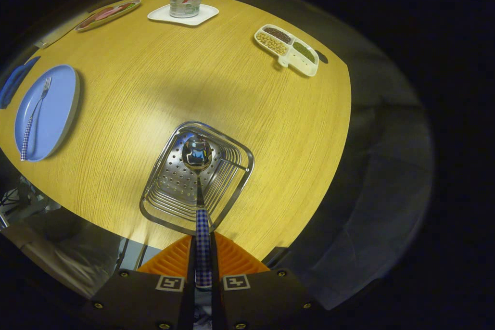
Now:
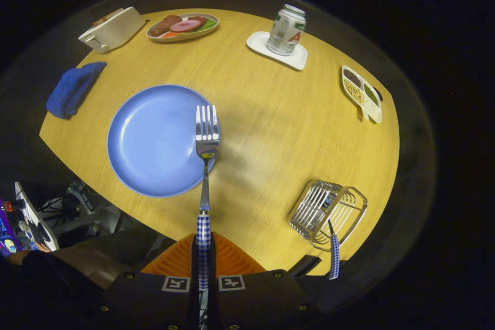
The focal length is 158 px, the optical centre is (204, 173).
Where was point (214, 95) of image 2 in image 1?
[94, 65]
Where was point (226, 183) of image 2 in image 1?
[89, 141]
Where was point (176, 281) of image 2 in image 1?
on the gripper
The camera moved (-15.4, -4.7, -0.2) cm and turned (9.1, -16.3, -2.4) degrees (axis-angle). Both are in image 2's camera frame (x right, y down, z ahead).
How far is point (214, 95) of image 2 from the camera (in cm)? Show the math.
Match in image 1: (94, 65)
Lens distortion: too large to triangulate
Estimated depth ~ 25.0 cm
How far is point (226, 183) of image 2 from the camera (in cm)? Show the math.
Match in image 1: (89, 141)
Lens distortion: too large to triangulate
Estimated depth ~ 25.4 cm
